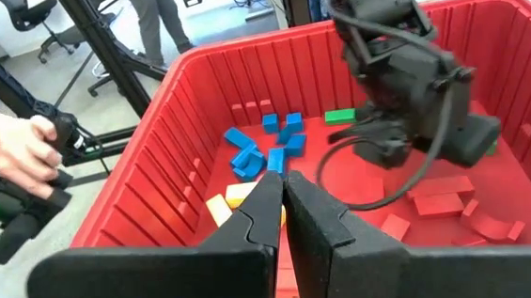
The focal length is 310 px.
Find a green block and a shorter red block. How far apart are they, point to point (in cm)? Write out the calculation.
Green block: pixel (338, 117), depth ≈ 51.5 cm
Shorter red block: pixel (441, 205), depth ≈ 37.9 cm
Gap in the image plane ≈ 15.0 cm
Depth gap = 51.5 - 37.9 = 13.6 cm
Total distance = √(gap in the image plane² + depth gap²) = √(15.0² + 13.6²) = 20.2 cm
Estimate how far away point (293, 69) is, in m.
0.48
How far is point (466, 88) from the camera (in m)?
0.28
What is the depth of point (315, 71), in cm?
48.2
